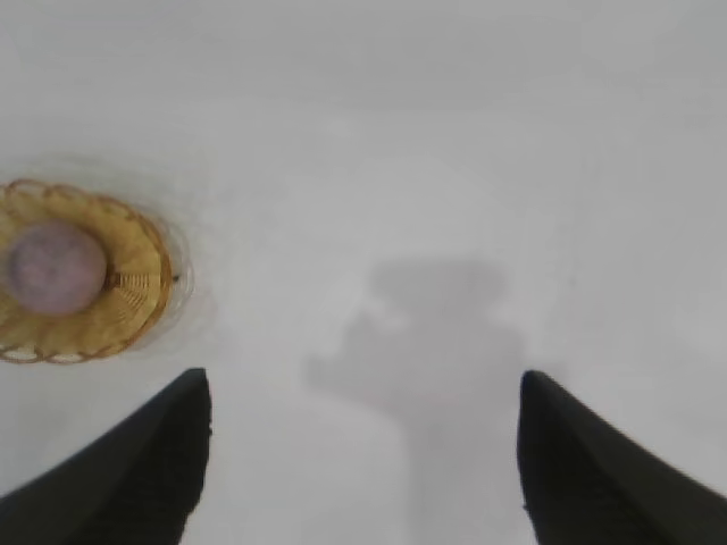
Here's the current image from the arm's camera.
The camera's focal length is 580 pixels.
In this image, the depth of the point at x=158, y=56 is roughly 46 centimetres.
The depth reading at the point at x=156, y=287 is 40 centimetres.
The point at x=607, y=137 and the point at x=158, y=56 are 34 centimetres apart.
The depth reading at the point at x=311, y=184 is 43 centimetres.
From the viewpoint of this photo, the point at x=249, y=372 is 42 centimetres away.
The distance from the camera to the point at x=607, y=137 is 41 centimetres.
